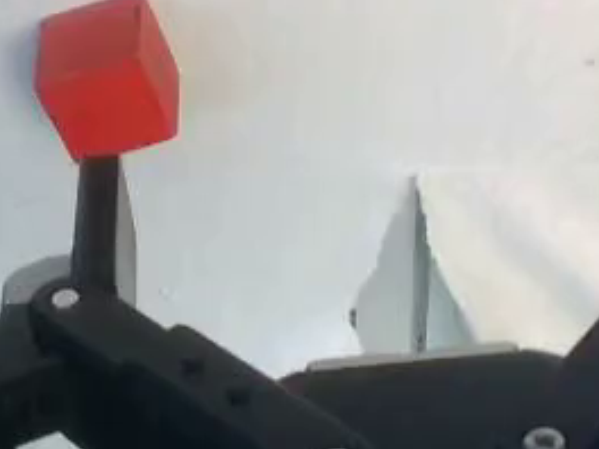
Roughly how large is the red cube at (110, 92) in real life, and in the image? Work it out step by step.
Physical size ~ 6.8 cm
Opposite edges: (84, 5), (128, 151)
Apparent size = sqrt((128 - 84)**2 + (151 - 5)**2) = 152 px
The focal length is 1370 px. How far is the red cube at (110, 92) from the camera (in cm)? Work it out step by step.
Depth = focal length * physical size / apparent size = 1370 * 6.8 / 152 = 61.3 cm
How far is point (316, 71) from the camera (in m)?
0.644
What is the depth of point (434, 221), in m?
0.703
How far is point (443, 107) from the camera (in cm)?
65.9
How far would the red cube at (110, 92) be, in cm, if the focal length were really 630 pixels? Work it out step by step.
Depth = focal length * physical size / apparent size = 630 * 6.8 / 152 = 28.2 cm
